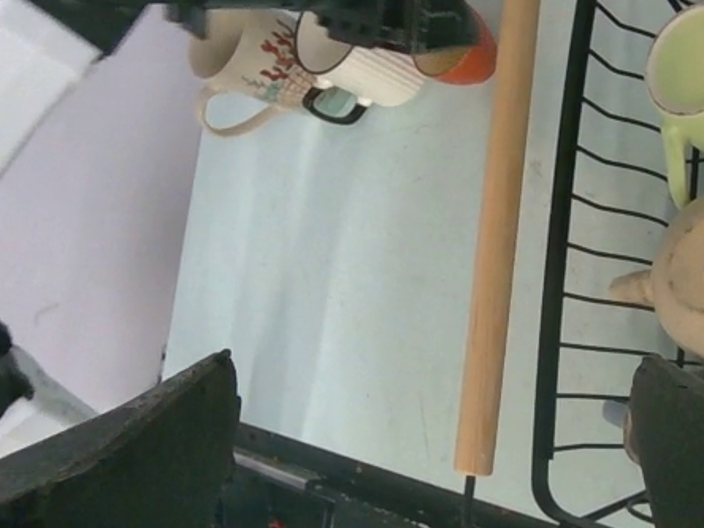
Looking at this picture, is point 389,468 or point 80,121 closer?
point 389,468

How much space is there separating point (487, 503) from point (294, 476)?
0.222 metres

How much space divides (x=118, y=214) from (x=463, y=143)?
0.509 meters

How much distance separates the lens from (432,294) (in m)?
0.589

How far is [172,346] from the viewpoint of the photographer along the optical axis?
0.876m

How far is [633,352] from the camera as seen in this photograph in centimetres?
44.4

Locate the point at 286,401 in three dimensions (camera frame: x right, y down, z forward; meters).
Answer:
(-0.065, 0.141, 0.706)

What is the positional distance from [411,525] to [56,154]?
604mm

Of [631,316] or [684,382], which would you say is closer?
[684,382]

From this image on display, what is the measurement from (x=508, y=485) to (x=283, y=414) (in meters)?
0.274

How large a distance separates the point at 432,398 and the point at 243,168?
38.5cm

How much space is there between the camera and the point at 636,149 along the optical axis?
47.3 centimetres

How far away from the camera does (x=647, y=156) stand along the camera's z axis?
46.6 centimetres

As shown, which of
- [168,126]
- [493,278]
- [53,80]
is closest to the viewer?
[493,278]

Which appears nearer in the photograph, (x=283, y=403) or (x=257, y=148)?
(x=283, y=403)

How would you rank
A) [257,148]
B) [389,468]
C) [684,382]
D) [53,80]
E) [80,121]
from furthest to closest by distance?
[80,121], [257,148], [389,468], [53,80], [684,382]

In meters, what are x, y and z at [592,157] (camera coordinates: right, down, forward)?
(0.176, -0.078, 0.487)

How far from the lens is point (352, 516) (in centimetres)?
61.1

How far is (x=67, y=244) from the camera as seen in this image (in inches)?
34.39

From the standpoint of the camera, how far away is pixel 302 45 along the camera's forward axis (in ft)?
2.051

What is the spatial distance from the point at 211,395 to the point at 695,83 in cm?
29.6

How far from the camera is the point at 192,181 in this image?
0.985 meters

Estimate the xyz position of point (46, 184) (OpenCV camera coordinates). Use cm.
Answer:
(-35.4, -9.2, 85.4)
